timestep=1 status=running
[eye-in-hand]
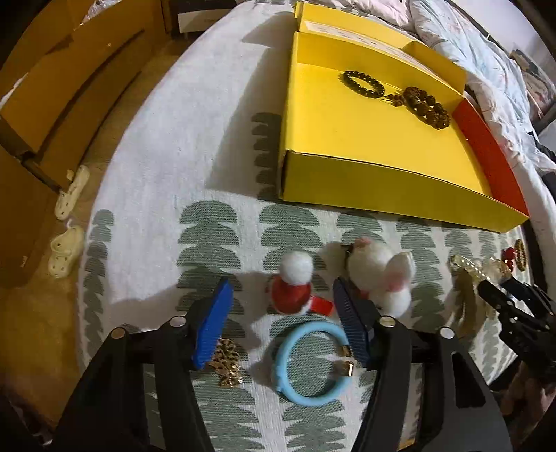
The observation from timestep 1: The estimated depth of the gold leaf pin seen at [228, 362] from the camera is 121 mm.
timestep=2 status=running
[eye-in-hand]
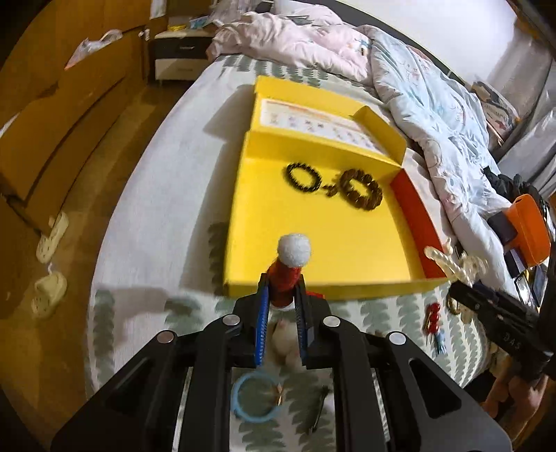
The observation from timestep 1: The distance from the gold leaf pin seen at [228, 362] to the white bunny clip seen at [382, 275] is 116 mm.
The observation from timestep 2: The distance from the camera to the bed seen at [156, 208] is 277 mm.
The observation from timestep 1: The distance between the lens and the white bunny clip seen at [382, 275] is 122 mm.
